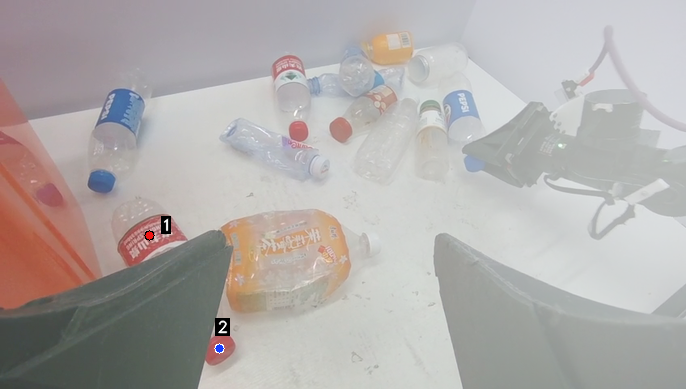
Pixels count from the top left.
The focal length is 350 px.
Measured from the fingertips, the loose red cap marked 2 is 27 cm away.
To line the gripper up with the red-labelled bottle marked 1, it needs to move 22 cm left.
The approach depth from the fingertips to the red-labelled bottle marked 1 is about 14 cm.
